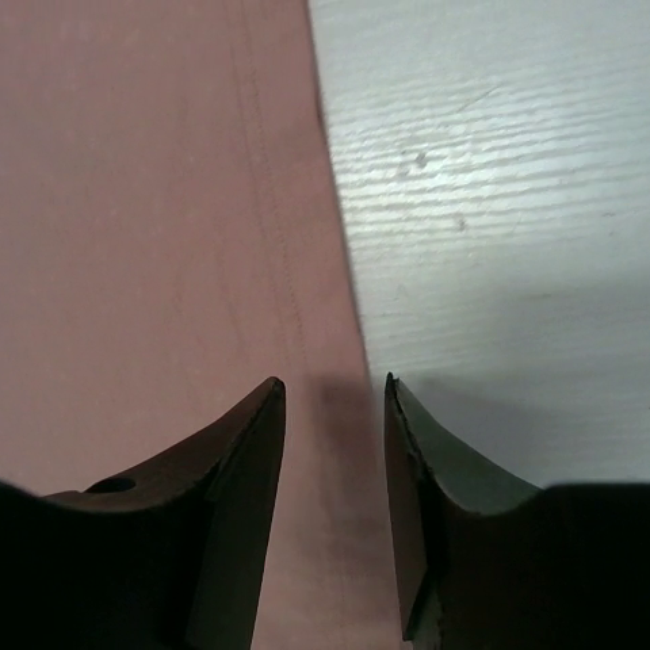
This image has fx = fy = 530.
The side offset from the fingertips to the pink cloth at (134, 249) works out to 2.8 in left.
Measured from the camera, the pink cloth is 7.2 in away.
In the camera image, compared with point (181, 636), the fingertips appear higher.
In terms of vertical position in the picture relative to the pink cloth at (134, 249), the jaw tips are further down.
